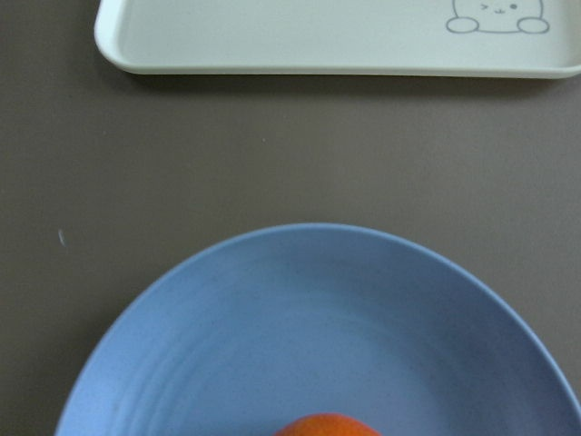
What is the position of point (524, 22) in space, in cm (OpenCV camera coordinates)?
(15.4, -12.9, 27.7)

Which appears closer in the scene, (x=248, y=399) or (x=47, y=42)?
(x=248, y=399)

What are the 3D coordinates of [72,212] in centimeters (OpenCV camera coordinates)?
(-14.5, -0.3, 27.7)

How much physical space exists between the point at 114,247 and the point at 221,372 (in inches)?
4.18

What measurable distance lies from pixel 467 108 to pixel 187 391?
0.24 metres

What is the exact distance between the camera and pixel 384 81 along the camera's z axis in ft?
0.91

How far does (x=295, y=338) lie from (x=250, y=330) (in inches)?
1.00

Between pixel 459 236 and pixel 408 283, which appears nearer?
pixel 408 283

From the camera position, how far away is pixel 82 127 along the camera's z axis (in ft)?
0.96

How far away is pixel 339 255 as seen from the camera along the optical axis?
214mm

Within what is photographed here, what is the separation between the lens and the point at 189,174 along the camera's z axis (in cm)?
27.5

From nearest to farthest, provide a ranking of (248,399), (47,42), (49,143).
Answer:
(248,399), (49,143), (47,42)

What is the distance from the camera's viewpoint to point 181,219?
267mm

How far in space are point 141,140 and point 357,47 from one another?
0.16m

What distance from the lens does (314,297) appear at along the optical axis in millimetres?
226

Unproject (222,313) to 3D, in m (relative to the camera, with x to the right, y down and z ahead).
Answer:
(-0.037, 0.052, 0.225)

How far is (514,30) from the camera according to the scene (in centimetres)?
27.6

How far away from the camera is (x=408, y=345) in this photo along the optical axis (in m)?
0.22

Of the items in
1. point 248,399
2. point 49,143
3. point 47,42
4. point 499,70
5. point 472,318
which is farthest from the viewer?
point 47,42

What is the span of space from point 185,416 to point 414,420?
4.69 inches

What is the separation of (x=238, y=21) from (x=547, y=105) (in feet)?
0.70

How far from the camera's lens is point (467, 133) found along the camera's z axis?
26.1 cm

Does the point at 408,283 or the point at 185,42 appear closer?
the point at 408,283
